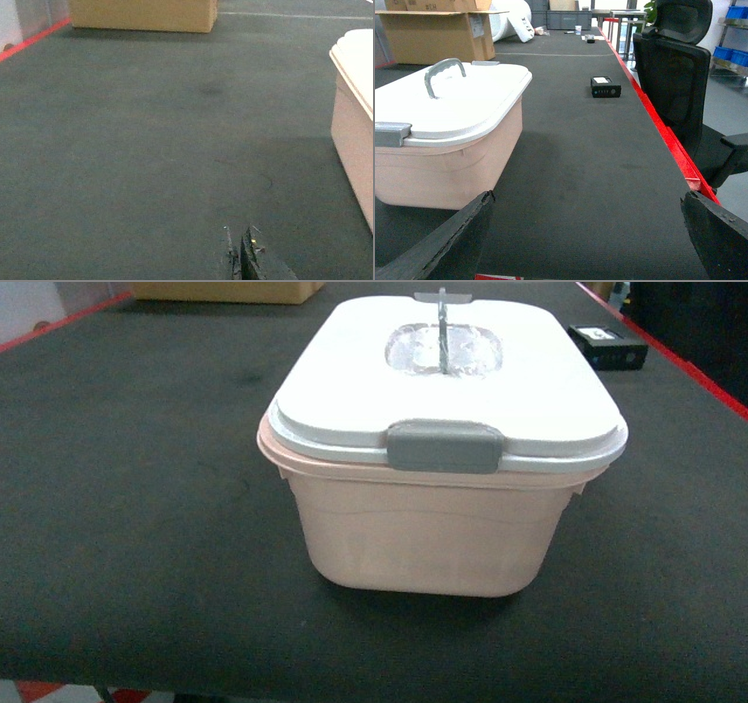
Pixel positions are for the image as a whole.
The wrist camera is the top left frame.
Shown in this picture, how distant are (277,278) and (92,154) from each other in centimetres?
52.0

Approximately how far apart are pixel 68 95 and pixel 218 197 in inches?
17.35

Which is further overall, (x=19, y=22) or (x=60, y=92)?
(x=19, y=22)

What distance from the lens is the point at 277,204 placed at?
46.0 cm

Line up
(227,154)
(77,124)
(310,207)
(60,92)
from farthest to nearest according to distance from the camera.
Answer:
(60,92)
(77,124)
(227,154)
(310,207)

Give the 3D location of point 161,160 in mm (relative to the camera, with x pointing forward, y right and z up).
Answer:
(554, -36, -30)

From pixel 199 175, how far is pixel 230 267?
1.427 ft

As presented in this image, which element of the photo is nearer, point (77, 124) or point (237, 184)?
point (237, 184)

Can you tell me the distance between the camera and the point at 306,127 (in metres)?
0.639

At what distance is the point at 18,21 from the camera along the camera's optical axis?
114.8cm

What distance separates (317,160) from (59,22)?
1160 mm

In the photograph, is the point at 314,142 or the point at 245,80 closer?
the point at 314,142

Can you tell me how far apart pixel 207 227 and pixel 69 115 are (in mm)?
381

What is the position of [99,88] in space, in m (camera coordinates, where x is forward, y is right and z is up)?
(0.815, -0.182, 0.107)

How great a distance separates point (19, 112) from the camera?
71.0 cm

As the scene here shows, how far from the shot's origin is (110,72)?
0.901 metres

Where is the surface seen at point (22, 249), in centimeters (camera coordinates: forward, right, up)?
(40.7, -17.3, -11.6)

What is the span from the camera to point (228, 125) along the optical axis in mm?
655

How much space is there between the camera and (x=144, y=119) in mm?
679

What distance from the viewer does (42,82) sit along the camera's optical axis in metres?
0.846

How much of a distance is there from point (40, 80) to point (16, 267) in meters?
0.557

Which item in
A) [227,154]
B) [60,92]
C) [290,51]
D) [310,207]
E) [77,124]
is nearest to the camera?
[310,207]

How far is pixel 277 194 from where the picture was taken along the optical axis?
0.477m
